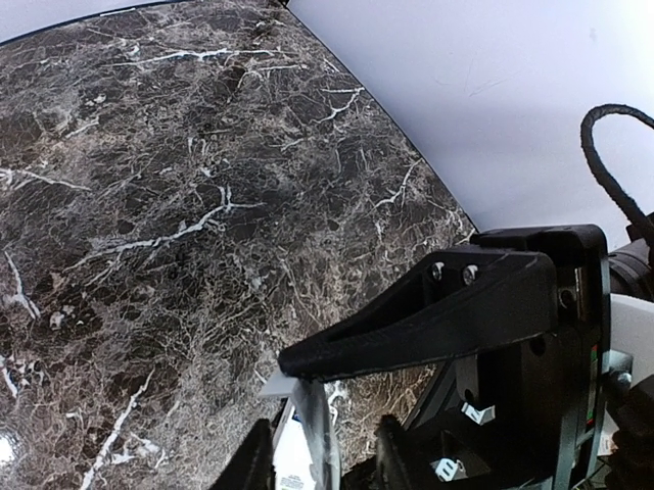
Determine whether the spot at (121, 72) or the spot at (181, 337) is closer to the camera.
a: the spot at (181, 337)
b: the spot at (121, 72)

a: the spot at (181, 337)

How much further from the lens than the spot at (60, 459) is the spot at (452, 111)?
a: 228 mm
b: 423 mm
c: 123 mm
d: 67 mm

b: 423 mm

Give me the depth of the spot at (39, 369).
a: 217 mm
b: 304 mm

a: 217 mm

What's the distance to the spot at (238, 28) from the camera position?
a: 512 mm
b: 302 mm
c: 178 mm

a: 512 mm

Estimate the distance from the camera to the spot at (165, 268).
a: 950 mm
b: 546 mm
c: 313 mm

c: 313 mm

